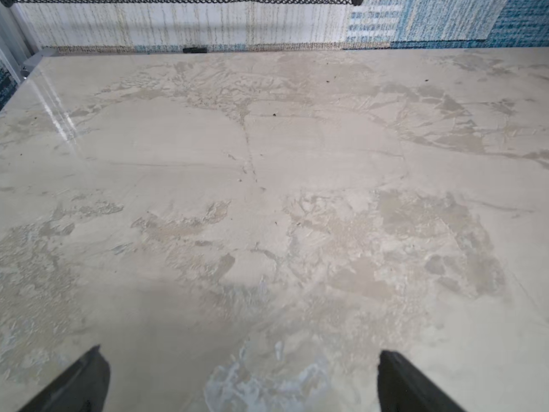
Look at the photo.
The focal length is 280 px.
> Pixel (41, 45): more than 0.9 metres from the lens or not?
no
